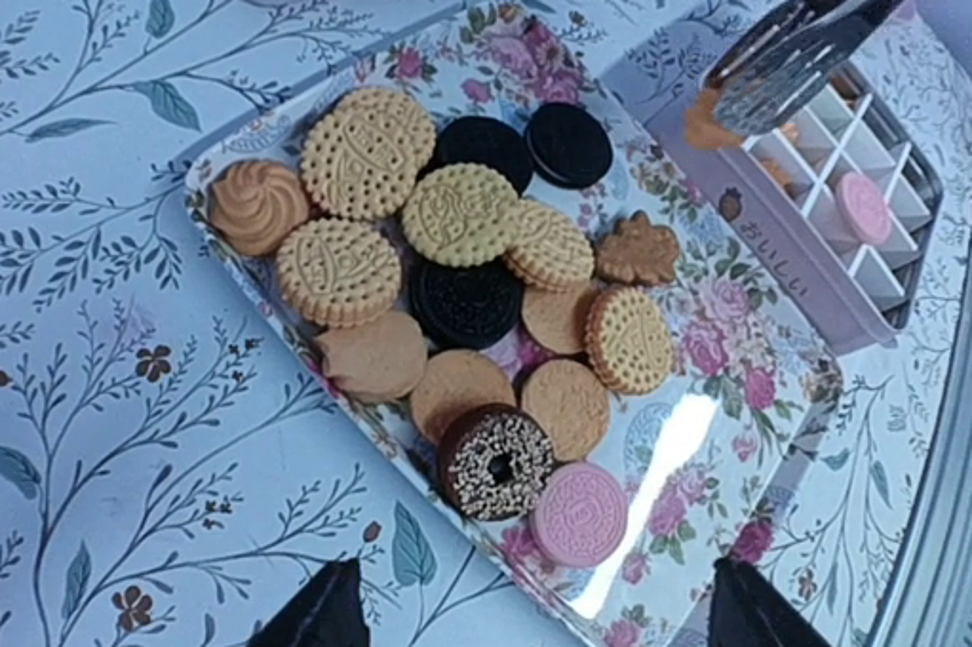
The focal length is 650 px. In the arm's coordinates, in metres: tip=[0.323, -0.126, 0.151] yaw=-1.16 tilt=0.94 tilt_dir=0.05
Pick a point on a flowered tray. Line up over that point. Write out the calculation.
Flowered tray: at (697, 448)
Spot straight below the gripper: (365, 555)
Offset right in the picture ≈ 0.153 m
Offset up in the picture ≈ 0.049 m
Picture right, in the arm's axes = (cos(yaw), sin(yaw)) = (cos(-1.16), sin(-1.16)) = (0.399, -0.917)
Picture up, in the arm's axes = (-sin(yaw), cos(yaw)) = (0.917, 0.399)
Move = offset right × picture right + offset up × picture up = 0.153 × (0.399, -0.917) + 0.049 × (0.917, 0.399) = (0.106, -0.121) m
Goal = tip + move = (0.323, -0.126) + (0.106, -0.121) = (0.429, -0.247) m
Distance to move = √(0.106² + (-0.121)²) = 0.161 m
Already lined up (within 0.02 m)? 0.161 ≥ 0.02, so no
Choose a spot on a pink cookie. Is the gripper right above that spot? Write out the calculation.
Pink cookie: at (577, 522)
Spot straight below the gripper: (365, 555)
Offset right in the picture ≈ 0.084 m
Offset up in the picture ≈ 0.015 m
Picture right, in the arm's axes = (cos(yaw), sin(yaw)) = (cos(-1.16), sin(-1.16)) = (0.399, -0.917)
Picture up, in the arm's axes = (-sin(yaw), cos(yaw)) = (0.917, 0.399)
Move = offset right × picture right + offset up × picture up = 0.084 × (0.399, -0.917) + 0.015 × (0.917, 0.399) = (0.047, -0.071) m
Goal = tip + move = (0.323, -0.126) + (0.047, -0.071) = (0.370, -0.197) m
Distance to move = √(0.047² + (-0.071)²) = 0.085 m
Lined up (within 0.02 m)? 0.085 ≥ 0.02, so no
